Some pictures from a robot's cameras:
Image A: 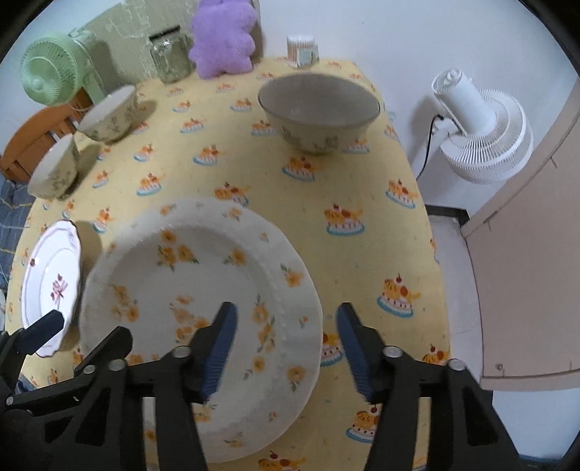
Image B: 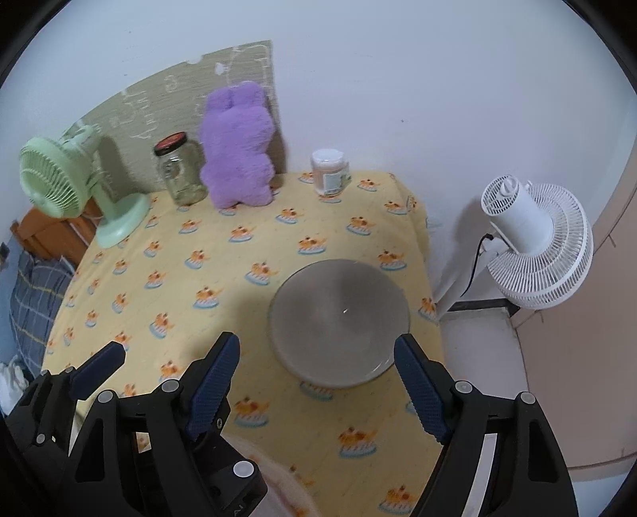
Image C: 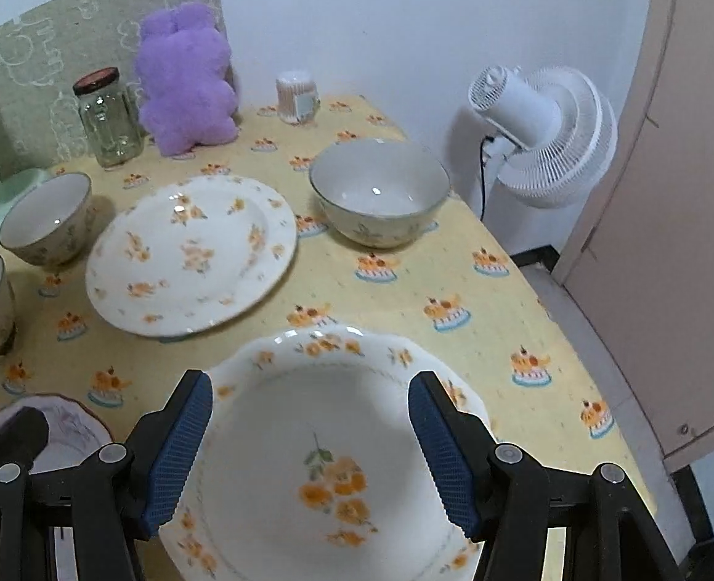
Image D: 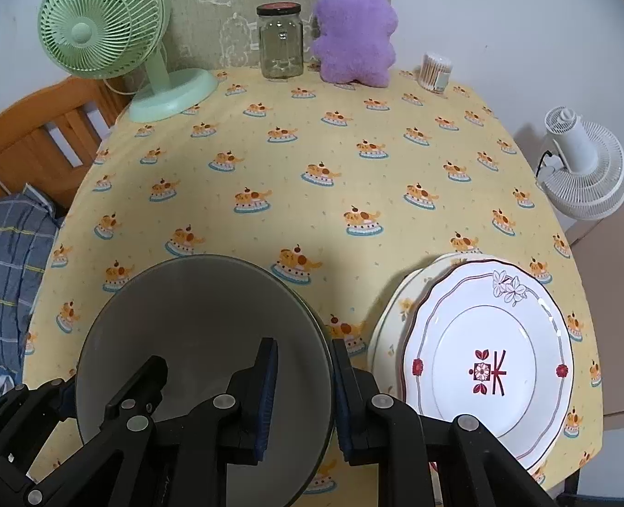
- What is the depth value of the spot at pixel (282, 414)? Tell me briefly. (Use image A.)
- Close to 105 millimetres.
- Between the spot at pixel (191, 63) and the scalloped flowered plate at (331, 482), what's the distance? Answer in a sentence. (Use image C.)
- It's about 492 millimetres.
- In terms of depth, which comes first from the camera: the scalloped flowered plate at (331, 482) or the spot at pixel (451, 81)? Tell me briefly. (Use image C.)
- Looks like the scalloped flowered plate at (331, 482).
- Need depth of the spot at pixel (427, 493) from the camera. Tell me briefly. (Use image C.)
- Looks like 219 millimetres.
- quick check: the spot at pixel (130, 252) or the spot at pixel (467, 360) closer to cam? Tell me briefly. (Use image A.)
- the spot at pixel (130, 252)
